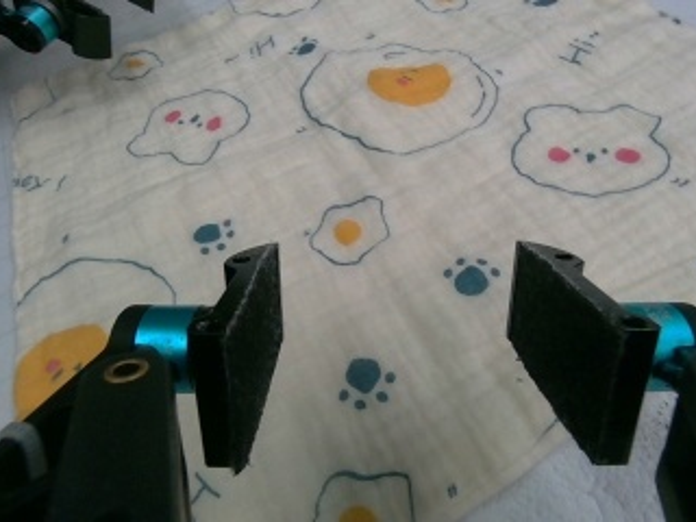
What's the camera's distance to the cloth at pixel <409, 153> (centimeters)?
18.9 cm

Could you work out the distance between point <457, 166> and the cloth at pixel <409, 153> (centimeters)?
2.0 cm

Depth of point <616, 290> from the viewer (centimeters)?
14.3 cm

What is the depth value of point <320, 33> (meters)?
0.249 m

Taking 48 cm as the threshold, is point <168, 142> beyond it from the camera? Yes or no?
No

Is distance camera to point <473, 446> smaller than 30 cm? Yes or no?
Yes

